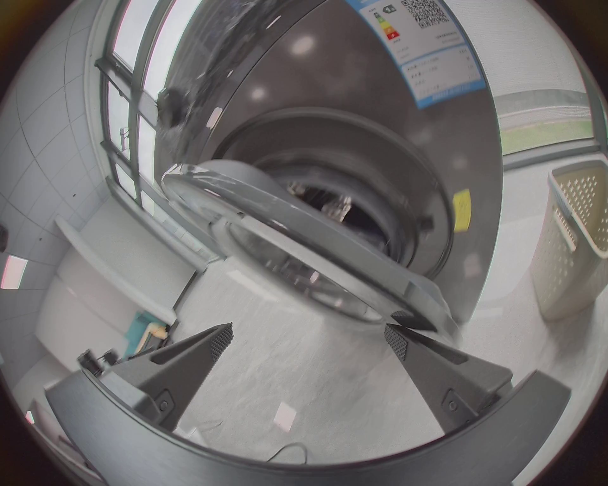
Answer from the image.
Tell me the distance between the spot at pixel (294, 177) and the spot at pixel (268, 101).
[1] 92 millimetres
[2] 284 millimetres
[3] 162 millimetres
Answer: 1
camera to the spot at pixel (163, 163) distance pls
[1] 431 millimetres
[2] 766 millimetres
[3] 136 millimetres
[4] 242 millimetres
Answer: 4
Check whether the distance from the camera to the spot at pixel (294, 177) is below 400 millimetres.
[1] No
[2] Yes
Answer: 2
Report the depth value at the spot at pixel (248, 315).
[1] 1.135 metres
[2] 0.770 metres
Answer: 1
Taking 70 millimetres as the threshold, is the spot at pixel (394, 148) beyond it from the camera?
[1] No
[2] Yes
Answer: 2
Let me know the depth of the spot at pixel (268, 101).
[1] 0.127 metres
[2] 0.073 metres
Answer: 1
